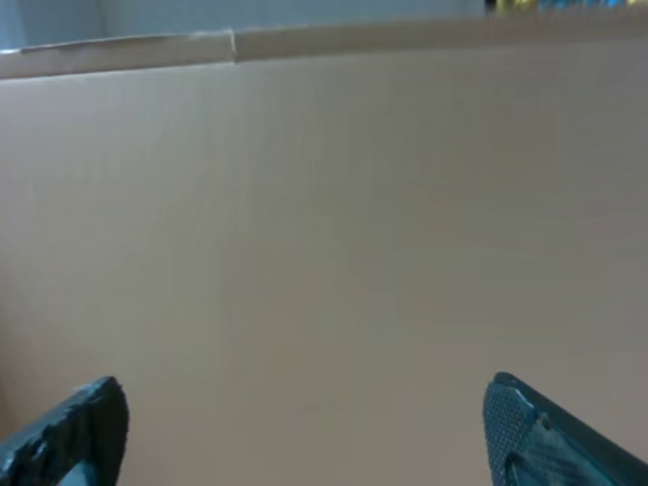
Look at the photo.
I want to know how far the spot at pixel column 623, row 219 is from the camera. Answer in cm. It's 47.8 centimetres away.
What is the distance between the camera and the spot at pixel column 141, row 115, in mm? I'd say 534 millimetres.
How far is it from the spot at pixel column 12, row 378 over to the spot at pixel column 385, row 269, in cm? Somewhere around 63.8 centimetres.
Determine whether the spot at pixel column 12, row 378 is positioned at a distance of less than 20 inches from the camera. no
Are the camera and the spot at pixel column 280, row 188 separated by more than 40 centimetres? yes
